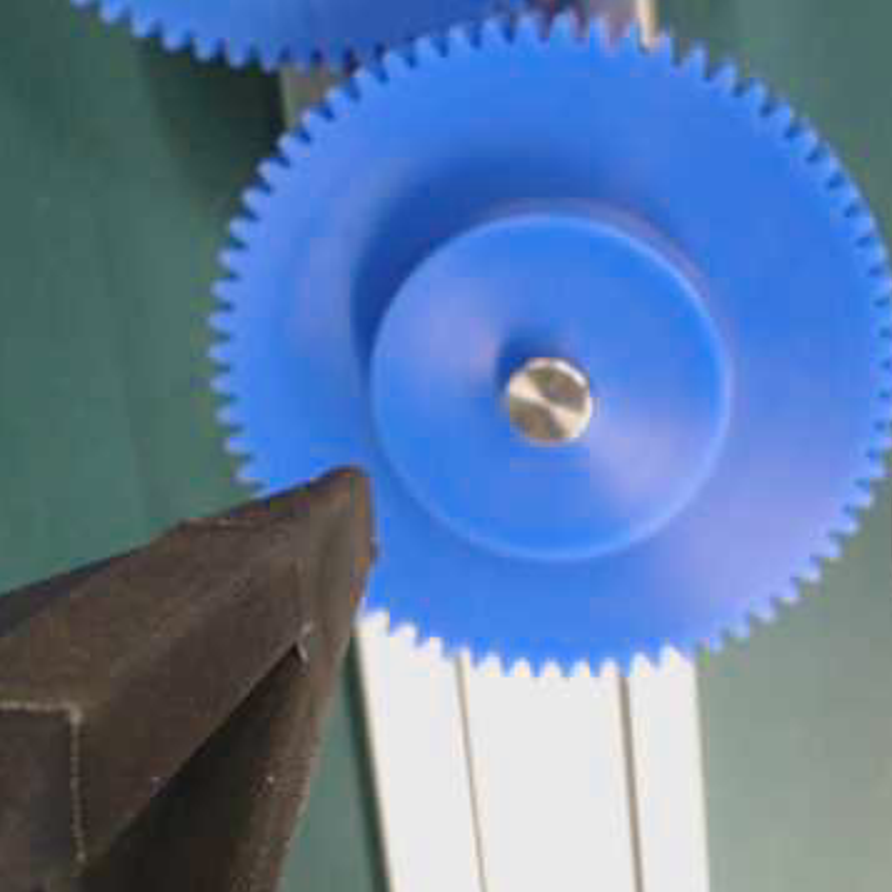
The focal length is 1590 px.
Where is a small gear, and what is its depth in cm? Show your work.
Location: (555, 281)
Opposite edges: (329, 102), (798, 581)
Size in pixels = √((798 - 329)² + (581 - 102)²) = 670 px
True size ≈ 9.5 cm
Depth = focal length · true size / size in pixels = 1590 · 9.5 / 670 = 22.5 cm
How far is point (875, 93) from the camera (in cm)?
28.6
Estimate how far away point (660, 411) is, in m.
0.22
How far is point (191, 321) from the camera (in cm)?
30.1
